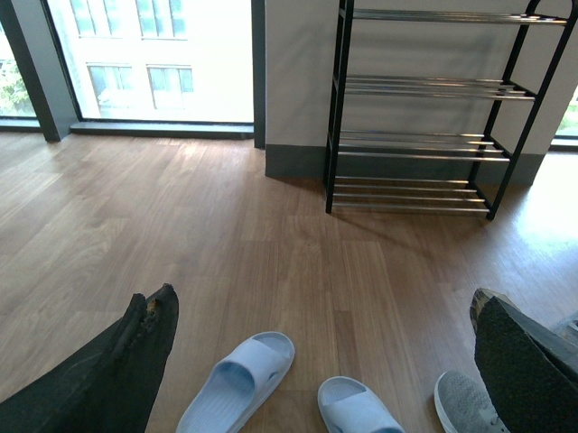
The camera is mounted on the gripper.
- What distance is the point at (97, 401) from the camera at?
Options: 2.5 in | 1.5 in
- 2.5 in
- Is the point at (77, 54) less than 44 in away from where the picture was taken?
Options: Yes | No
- No
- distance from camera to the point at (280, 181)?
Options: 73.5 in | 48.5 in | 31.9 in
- 48.5 in
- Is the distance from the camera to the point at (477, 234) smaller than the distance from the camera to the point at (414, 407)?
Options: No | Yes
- No
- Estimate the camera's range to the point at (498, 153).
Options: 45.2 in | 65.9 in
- 45.2 in
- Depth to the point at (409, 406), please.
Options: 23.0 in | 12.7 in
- 23.0 in
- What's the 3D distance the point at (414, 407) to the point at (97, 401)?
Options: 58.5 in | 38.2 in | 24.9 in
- 24.9 in
